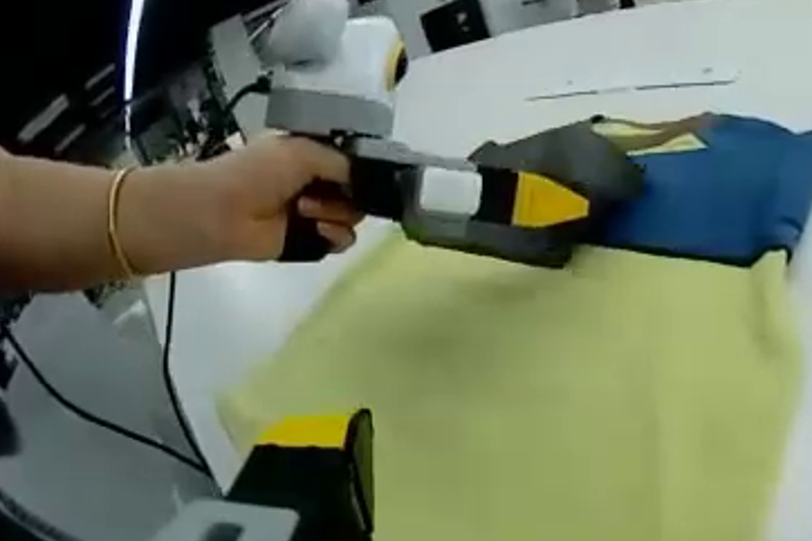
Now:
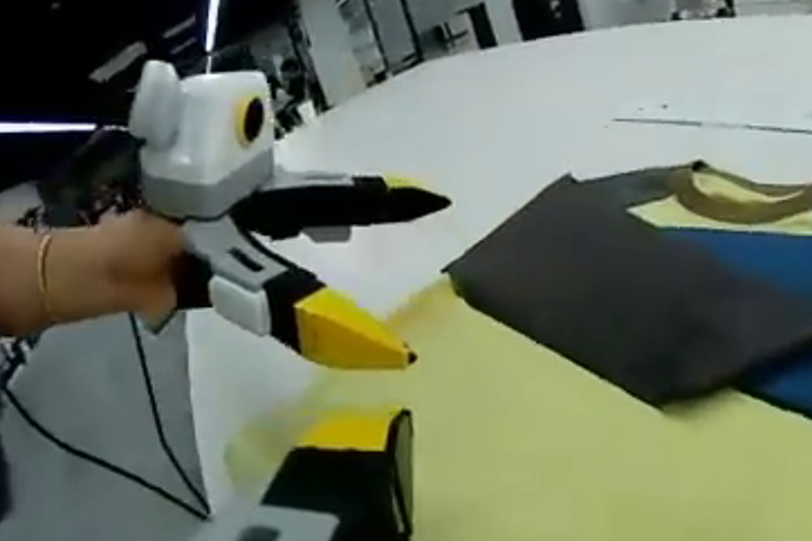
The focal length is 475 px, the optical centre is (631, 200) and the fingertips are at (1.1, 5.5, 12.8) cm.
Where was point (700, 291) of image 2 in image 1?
[600, 201]
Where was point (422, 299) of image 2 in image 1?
[377, 253]
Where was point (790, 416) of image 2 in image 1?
[677, 268]
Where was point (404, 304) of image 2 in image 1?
[360, 261]
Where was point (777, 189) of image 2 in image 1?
[661, 125]
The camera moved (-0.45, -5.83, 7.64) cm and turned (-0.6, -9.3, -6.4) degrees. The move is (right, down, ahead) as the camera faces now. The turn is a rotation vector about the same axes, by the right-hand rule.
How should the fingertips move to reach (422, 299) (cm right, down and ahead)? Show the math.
Same point in image 1: (377, 253)
Lens distortion: too large to triangulate
Depth ≈ 31.4 cm
Right of the camera ≈ -15.1 cm
Down from the camera ≈ 7.2 cm
Offset = (right, down, depth) − fingertips = (-15.1, 7.2, 31.4) − (1.1, 5.5, 12.8) = (-16.2, 1.7, 18.6) cm
Between the fingers? no
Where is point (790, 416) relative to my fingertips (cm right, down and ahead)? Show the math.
Same point in image 1: (677, 268)
Lens distortion: too large to triangulate
Depth ≈ 18.6 cm
Right of the camera ≈ 7.0 cm
Down from the camera ≈ 9.5 cm
Offset = (right, down, depth) − fingertips = (7.0, 9.5, 18.6) − (1.1, 5.5, 12.8) = (5.9, 4.0, 5.8) cm
Between the fingers? no
